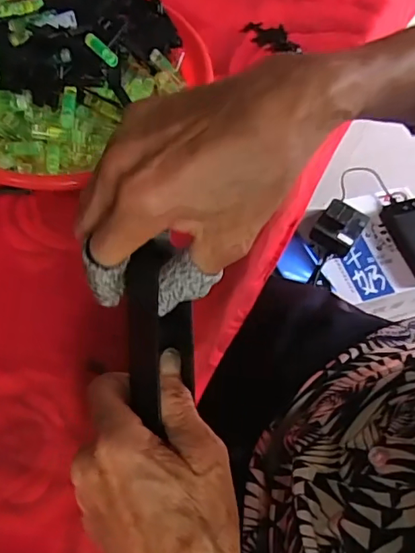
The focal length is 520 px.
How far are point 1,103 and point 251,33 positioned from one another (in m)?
0.261

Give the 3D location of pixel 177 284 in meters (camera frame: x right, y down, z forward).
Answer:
(-0.015, 0.005, 0.250)

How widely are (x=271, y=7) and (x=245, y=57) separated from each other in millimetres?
74

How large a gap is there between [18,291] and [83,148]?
0.121 m

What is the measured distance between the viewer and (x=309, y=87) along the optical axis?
0.225 m

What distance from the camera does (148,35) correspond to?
1.516ft

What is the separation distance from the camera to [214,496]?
228 millimetres

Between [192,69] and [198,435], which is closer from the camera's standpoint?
[198,435]

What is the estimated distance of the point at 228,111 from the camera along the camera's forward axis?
0.224 m

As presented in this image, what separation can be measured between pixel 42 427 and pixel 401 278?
0.697 m

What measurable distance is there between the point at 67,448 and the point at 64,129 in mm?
233

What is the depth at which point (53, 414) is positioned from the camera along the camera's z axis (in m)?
0.324

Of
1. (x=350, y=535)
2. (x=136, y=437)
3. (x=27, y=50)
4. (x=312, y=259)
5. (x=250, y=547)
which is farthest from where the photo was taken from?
(x=312, y=259)

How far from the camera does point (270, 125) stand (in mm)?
219

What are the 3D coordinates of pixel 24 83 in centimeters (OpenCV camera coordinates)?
(-14.1, -14.6, 39.6)

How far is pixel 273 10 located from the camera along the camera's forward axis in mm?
542

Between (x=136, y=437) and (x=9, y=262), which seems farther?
(x=9, y=262)

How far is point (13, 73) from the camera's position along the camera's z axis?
0.396 metres

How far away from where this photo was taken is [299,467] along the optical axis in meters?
0.317

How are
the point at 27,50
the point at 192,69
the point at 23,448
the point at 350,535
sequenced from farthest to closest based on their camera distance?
the point at 192,69, the point at 27,50, the point at 23,448, the point at 350,535

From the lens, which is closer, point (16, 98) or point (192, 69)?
point (16, 98)

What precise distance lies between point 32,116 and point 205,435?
280 millimetres

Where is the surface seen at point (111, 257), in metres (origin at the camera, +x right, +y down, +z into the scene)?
(-0.045, -0.008, 0.239)
